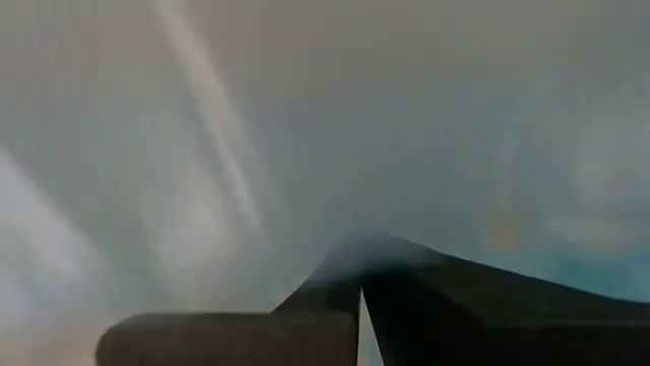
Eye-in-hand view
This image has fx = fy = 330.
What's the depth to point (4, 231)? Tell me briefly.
Relative to the camera, point (4, 231) sits at a depth of 17.7 centimetres.

